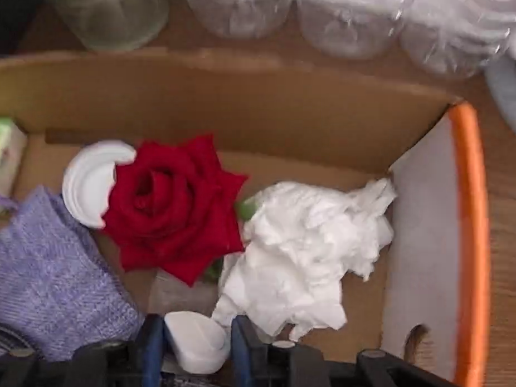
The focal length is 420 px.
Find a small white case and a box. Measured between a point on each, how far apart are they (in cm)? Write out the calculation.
Small white case: at (198, 342), depth ~ 13.7 cm
Box: at (470, 250), depth ~ 11.1 cm
Gap across the image ~ 9.2 cm
Depth gap = 13.7 - 11.1 = 2.6 cm
Distance = sqrt(gap across the image**2 + depth gap**2) = sqrt(9.2**2 + 2.6**2) = 9.6 cm
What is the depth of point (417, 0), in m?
0.162
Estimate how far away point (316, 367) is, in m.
0.084
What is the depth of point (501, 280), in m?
0.169
